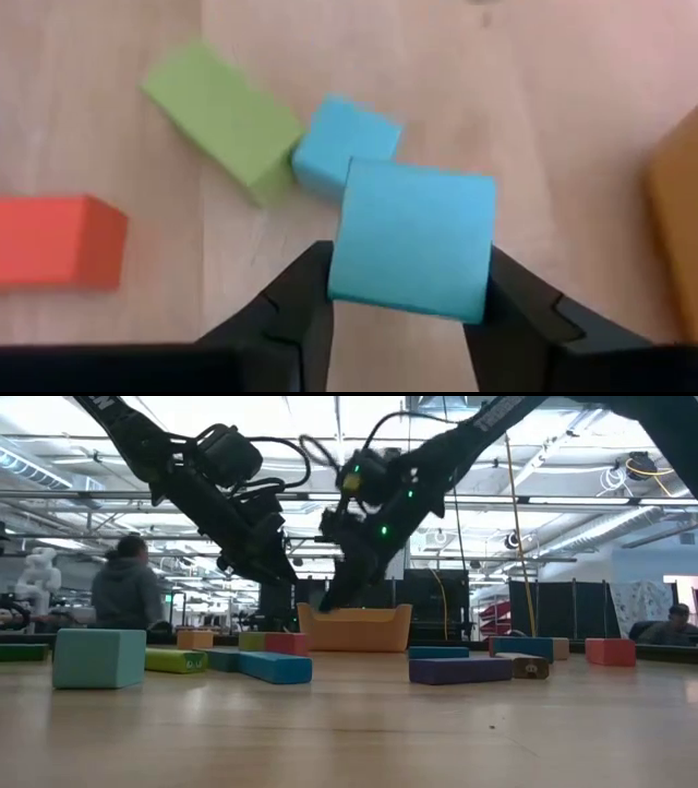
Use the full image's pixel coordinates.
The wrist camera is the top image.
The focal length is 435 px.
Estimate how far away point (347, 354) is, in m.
0.157
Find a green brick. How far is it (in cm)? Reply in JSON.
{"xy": [223, 120], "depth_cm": 15.2}
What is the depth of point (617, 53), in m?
0.198
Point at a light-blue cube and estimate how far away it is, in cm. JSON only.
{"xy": [410, 237], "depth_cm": 8.3}
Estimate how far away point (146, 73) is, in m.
0.193
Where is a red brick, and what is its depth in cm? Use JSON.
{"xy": [19, 242], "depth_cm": 13.9}
